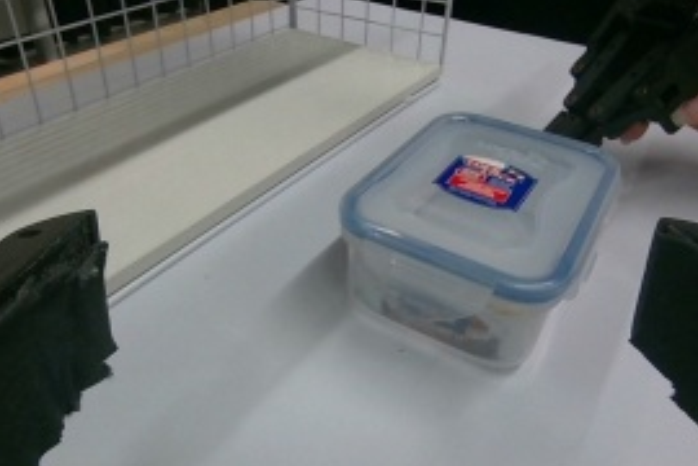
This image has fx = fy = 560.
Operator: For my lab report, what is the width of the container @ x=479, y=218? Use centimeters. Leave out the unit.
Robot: 9.3
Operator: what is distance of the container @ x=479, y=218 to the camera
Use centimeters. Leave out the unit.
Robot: 21.9
